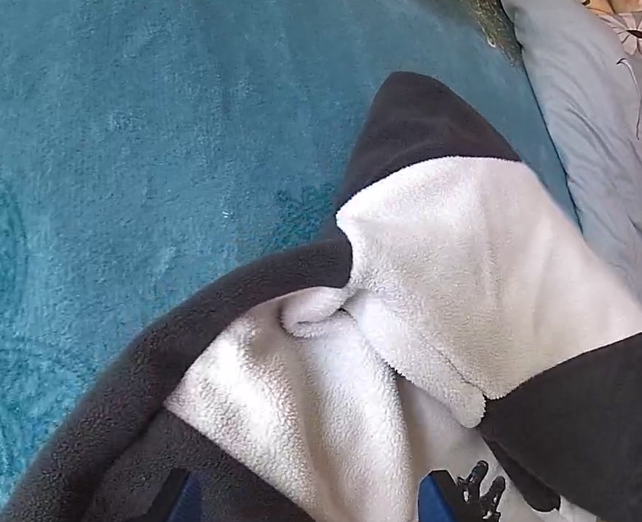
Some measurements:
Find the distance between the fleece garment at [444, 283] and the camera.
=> 171mm.
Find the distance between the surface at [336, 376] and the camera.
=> 172mm.
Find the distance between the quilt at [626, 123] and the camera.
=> 517mm.
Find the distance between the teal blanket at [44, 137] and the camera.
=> 152mm.
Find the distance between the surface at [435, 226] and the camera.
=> 174mm.
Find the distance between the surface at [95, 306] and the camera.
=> 148mm.
